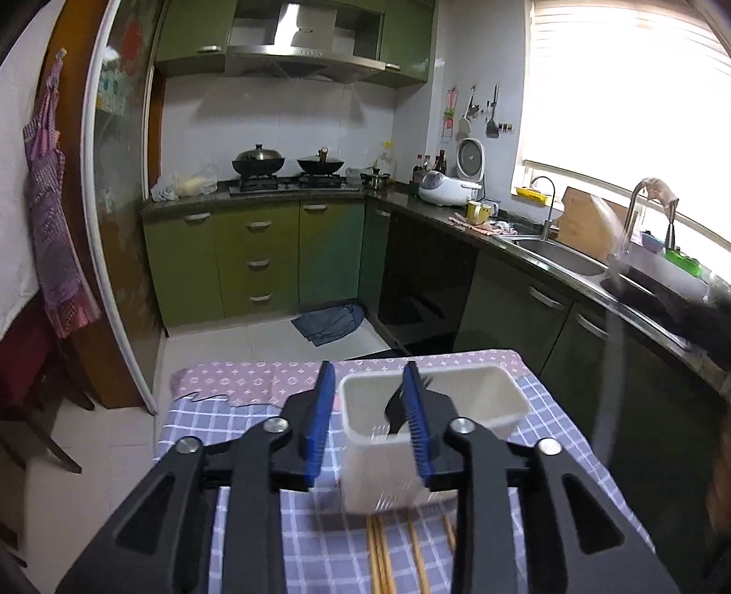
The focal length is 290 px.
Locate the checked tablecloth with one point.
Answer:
[257,416]

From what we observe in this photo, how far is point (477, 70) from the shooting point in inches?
51.26

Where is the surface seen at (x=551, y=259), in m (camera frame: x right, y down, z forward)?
(0.728, -0.150, 0.969)

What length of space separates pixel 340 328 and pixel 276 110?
153.8cm

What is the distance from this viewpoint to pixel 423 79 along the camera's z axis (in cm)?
156.5

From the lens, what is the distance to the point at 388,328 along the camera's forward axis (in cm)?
168.4

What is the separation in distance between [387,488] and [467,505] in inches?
7.69

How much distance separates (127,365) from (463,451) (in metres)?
1.291

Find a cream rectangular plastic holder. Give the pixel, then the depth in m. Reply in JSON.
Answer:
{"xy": [389, 475], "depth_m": 0.193}

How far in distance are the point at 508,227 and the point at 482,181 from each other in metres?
0.523

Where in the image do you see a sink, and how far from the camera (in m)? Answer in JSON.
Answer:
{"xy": [556, 254], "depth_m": 0.992}

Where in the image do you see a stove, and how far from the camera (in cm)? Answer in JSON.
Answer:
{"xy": [285, 181], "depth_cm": 170.2}

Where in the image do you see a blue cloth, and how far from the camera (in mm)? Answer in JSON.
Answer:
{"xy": [330, 323], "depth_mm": 1817}

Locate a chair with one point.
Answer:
(24, 368)

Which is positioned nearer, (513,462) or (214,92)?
(513,462)

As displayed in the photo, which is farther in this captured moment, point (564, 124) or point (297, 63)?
point (297, 63)

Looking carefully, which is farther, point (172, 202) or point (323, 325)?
point (323, 325)

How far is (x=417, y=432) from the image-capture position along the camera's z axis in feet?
0.267

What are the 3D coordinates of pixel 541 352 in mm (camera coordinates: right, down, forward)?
(554, 174, 787)

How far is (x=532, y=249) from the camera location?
102.5 centimetres

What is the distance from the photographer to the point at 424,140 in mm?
1772

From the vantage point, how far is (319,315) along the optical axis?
1.884 meters

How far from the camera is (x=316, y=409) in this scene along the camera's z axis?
0.087 metres
